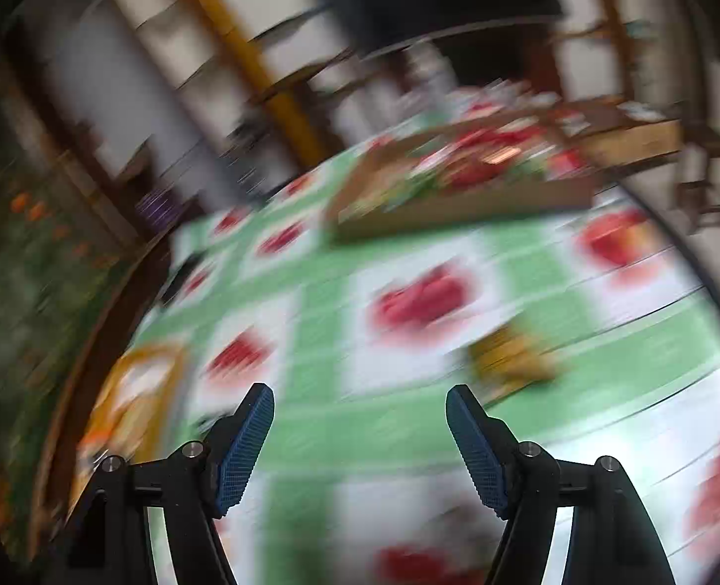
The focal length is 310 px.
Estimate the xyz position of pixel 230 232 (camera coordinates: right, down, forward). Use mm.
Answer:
(-284, -135, 619)

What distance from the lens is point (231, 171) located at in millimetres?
1593

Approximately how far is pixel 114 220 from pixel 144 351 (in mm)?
1360

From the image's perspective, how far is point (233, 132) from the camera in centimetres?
136.5

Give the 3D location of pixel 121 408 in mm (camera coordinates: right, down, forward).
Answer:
(-346, 162, 315)

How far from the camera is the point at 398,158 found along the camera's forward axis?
1.483 feet

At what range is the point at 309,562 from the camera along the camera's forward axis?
135 millimetres

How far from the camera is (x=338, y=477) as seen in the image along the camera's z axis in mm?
174

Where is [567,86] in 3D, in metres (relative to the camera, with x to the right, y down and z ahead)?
(1.261, -1.280, 1.208)

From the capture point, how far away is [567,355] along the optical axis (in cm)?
16.0

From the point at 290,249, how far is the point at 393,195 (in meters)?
0.162

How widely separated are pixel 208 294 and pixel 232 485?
0.438 meters

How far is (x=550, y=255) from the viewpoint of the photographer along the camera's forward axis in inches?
8.56

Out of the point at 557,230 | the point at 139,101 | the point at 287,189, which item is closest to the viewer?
the point at 557,230

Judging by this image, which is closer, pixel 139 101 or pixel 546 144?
pixel 546 144

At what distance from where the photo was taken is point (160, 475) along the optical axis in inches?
2.33

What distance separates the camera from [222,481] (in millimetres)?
62

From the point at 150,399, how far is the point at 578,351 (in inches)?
16.63

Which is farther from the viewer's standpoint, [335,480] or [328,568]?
[335,480]

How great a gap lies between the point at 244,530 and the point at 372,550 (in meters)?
0.104

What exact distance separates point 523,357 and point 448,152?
31.0cm

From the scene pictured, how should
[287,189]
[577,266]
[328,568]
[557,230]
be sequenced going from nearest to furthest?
[328,568], [577,266], [557,230], [287,189]

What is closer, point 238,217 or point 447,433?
point 447,433
